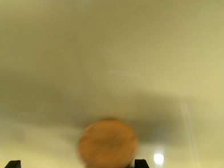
How far away does the spot at column 16, row 87 sit from the point where this was shot, in cm? Roughly is fine. Don't use digits.

fifteen centimetres

How far away does the spot at column 158, row 107 sit from the point where this was shot, in cm? Roughly is fine. Don't use digits.

fifteen centimetres

How far away does the black-bodied orange-capped button located at column 108, row 147 sit from the point where this was shot, in cm? Roughly is fine. Don't use digits.

fourteen centimetres

How far away does the spot at column 15, row 85 sit from the point where this was shot, in cm? Roughly is fine. Don't use digits.

fifteen centimetres

How far away does the spot at column 216, row 52 sit from the point where this was shot, in cm? Roughly is fine. Don't use digits.

twelve centimetres

How far away does the spot at column 5, row 31 sit from the point where this was shot, in cm? Roughly is fine. Don't use digits.

twelve centimetres

